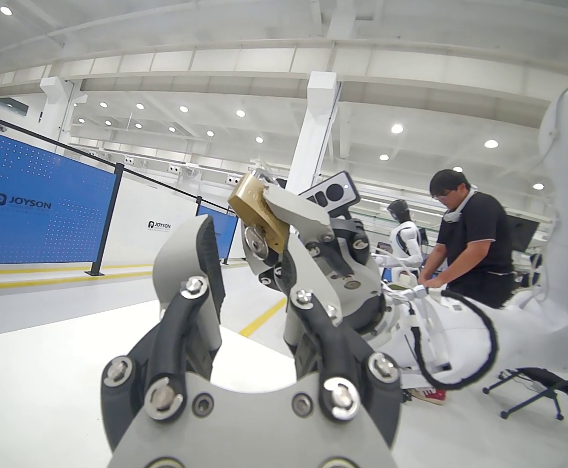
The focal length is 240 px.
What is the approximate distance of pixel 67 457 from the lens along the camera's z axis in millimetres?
198

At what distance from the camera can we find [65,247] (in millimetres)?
1840

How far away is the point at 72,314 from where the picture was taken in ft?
4.509

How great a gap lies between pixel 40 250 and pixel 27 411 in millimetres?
2201

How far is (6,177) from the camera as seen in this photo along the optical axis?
1.333 meters

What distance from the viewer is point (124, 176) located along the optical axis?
7.568ft

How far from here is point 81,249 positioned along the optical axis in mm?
1974

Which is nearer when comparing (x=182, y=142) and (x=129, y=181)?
(x=129, y=181)

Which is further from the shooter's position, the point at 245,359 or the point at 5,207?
the point at 5,207

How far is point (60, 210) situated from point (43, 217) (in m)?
0.144

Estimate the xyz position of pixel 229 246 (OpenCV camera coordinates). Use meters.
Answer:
(-1.087, 0.257, 4.592)

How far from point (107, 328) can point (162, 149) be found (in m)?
7.023

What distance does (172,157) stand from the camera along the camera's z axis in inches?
246.26

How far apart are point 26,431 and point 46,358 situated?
145 millimetres

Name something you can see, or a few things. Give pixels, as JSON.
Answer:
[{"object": "key", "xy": [257, 243]}, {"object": "brass lock", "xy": [257, 211]}]

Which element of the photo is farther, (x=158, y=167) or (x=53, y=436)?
(x=158, y=167)

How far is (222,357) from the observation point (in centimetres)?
49.6

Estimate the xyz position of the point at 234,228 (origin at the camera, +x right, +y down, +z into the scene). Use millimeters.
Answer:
(-975, -111, 4542)
